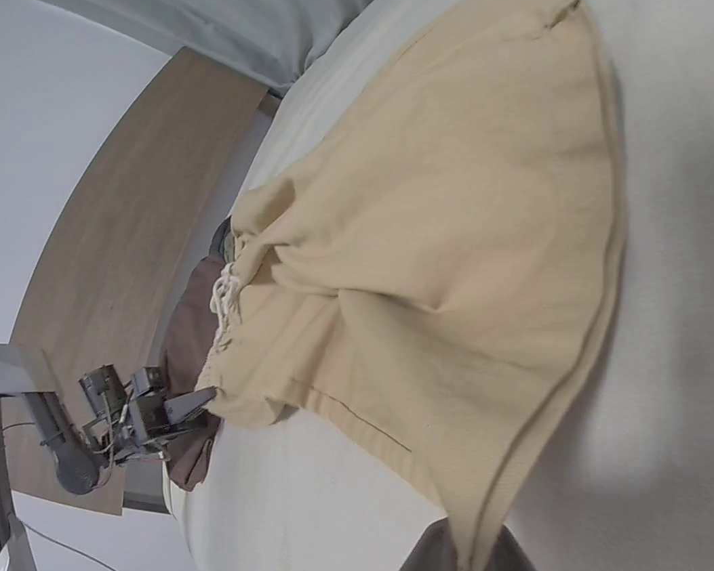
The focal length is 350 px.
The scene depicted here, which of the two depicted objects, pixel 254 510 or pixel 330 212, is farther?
pixel 254 510

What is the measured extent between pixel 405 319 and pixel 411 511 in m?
0.079

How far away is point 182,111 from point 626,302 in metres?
1.443

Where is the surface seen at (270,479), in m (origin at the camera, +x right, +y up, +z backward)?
(-0.074, -0.146, -0.254)

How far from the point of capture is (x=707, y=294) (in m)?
0.062

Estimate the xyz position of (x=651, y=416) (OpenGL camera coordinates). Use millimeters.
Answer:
(74, -33, -65)

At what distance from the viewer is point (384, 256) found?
14.9 centimetres

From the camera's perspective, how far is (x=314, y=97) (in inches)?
29.32

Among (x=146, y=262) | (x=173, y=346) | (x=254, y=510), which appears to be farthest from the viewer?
(x=146, y=262)

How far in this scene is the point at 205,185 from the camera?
3.804 ft

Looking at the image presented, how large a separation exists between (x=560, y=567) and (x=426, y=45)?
0.258 meters

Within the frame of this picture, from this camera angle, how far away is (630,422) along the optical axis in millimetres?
69

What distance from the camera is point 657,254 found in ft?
0.256

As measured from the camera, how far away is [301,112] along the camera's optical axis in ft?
2.648

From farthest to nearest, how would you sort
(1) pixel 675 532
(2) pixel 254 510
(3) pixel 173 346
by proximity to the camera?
(3) pixel 173 346 → (2) pixel 254 510 → (1) pixel 675 532

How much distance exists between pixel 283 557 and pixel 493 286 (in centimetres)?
22.8

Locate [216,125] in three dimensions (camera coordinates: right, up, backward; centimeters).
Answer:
(-51.7, 56.4, -123.5)

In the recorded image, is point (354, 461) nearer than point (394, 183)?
No

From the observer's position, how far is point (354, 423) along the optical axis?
164 mm

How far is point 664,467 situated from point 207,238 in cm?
122.4

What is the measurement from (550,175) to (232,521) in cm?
38.5

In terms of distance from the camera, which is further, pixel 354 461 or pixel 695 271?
pixel 354 461

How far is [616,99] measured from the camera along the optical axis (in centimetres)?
10.3
